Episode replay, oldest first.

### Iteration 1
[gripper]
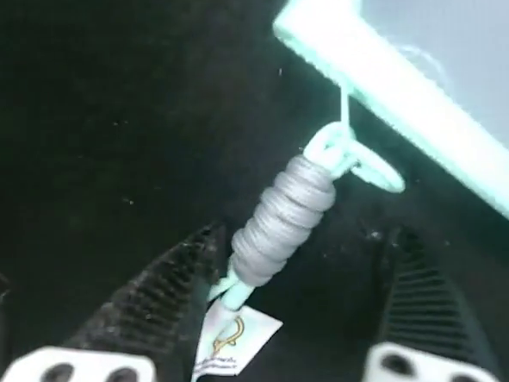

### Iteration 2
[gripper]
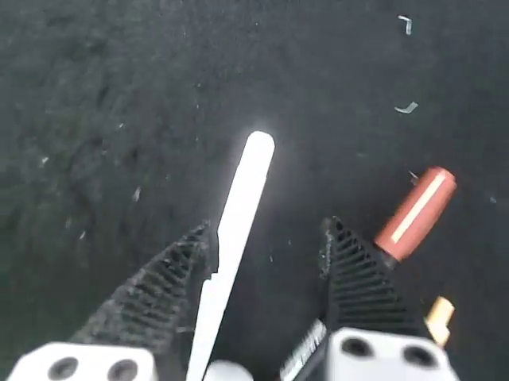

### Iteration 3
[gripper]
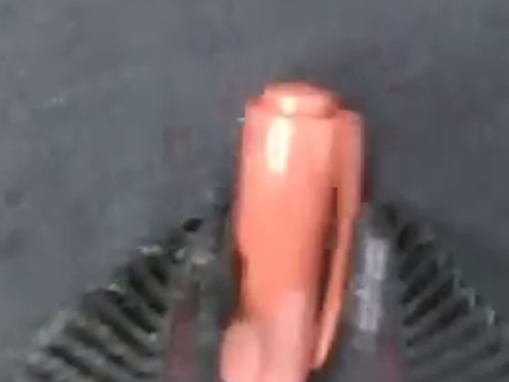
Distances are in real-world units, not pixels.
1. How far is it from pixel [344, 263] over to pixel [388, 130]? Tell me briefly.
Somewhere around 0.019 m.
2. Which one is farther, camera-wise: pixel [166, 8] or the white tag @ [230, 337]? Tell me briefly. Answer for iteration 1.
The white tag @ [230, 337] is the more distant one.
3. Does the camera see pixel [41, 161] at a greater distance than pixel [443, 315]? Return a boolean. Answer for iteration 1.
true
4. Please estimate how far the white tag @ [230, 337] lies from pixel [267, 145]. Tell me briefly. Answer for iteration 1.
I get 0.065 m.
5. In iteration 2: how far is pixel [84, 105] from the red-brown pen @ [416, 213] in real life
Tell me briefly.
Looks like 0.142 m.
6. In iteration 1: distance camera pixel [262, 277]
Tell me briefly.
About 0.106 m.
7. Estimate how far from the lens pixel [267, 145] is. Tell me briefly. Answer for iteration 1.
Maybe 0.111 m.
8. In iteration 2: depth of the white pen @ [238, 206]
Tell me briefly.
That's 0.151 m.
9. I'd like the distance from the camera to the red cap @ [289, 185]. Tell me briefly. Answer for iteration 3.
Its depth is about 0.112 m.
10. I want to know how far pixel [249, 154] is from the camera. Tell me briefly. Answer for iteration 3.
0.115 m, roughly.
